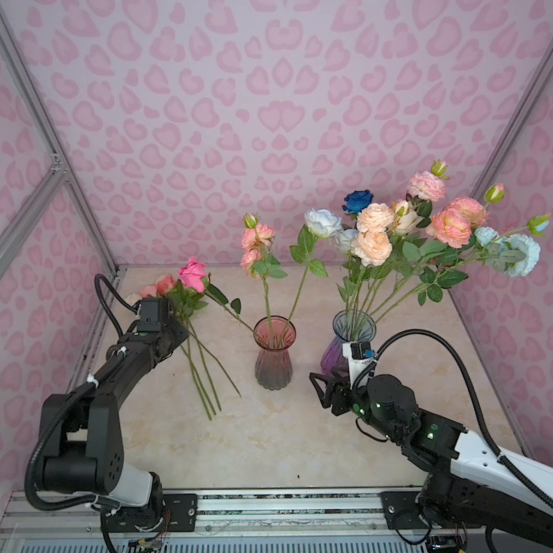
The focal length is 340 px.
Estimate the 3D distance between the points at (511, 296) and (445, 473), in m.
0.625
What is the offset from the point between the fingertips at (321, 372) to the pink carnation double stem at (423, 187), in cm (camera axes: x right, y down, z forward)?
18.4, -38.2, -8.9
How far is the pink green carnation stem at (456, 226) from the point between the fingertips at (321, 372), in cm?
39.3
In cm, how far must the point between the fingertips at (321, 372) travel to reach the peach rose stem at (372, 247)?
29.3
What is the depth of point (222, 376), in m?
0.960
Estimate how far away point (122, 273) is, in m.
1.245
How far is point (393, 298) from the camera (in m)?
0.733
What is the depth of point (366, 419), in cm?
64.8
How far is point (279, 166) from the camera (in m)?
0.992
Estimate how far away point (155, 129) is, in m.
0.909
